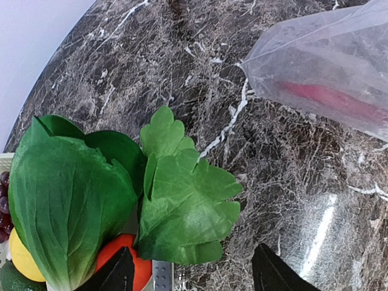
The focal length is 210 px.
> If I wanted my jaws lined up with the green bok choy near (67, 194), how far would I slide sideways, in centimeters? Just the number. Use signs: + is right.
-6.8
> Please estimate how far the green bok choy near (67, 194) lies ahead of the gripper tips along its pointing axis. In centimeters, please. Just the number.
1.5
